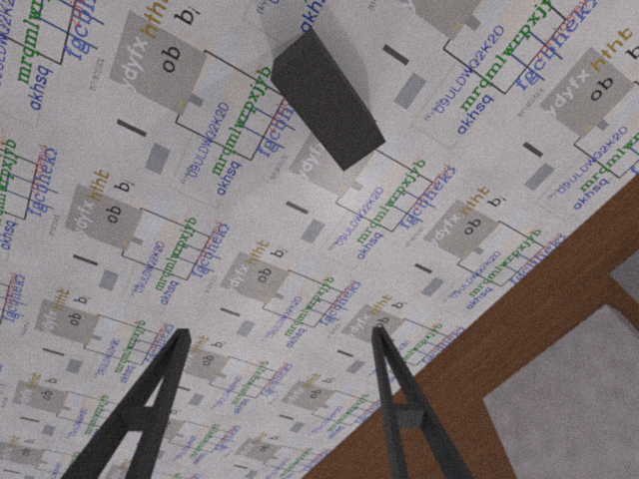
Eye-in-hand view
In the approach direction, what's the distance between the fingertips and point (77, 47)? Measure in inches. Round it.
Roughly 9 in ahead of the tips.
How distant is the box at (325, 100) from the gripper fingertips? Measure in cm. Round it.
It's 18 cm.
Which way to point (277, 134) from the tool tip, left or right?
Left, that's it.
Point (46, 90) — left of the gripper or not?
Yep
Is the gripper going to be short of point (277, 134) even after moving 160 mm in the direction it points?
Yep
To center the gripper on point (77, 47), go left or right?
Confirmed: left.
